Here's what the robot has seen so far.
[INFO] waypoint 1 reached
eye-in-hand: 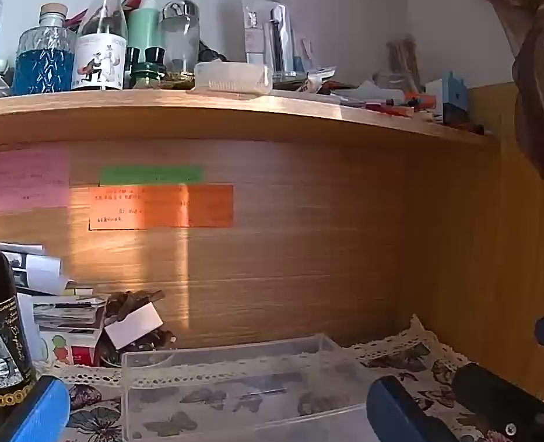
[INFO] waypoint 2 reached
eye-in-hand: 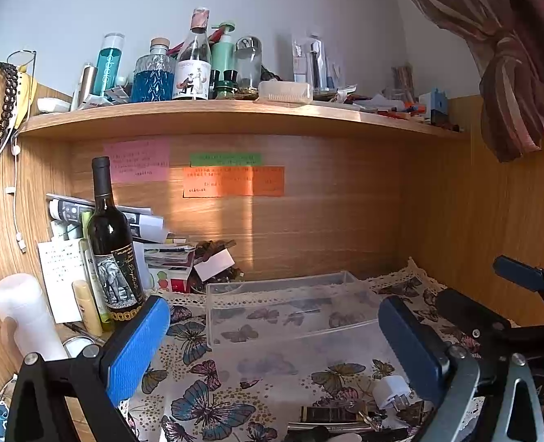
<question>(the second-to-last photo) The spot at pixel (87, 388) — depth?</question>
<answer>about 13.6 inches</answer>
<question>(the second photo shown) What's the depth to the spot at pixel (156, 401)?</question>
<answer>about 8.4 inches</answer>
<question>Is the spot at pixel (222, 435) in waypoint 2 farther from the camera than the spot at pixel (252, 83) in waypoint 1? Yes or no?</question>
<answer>no</answer>
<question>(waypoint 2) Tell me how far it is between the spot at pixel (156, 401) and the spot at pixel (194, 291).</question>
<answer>about 9.1 inches</answer>
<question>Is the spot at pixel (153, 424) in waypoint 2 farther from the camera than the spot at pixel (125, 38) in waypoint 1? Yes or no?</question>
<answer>no</answer>
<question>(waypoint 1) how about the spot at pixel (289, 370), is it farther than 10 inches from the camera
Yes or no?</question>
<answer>yes</answer>
